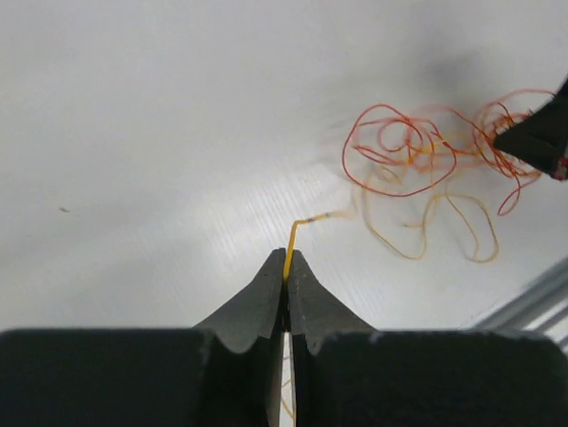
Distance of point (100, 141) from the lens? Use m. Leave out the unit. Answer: 0.351
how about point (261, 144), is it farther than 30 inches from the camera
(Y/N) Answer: N
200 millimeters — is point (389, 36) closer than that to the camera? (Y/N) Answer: N
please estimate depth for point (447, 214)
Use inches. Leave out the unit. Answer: 17.0
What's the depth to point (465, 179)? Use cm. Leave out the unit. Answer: 44.0
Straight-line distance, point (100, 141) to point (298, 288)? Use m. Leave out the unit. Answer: 0.312
